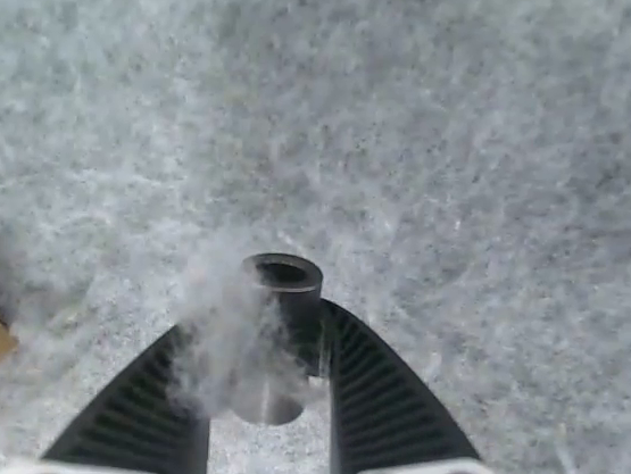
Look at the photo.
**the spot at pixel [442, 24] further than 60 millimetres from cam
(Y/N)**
Y

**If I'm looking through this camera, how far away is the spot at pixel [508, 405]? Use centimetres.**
Roughly 15.7 centimetres.

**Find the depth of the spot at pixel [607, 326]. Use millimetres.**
About 147 millimetres from the camera.

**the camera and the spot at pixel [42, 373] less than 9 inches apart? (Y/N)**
Y

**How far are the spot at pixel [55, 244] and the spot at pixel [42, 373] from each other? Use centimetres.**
Somewhere around 4.6 centimetres.

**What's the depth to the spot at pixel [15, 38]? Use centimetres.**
Looks like 13.9 centimetres.

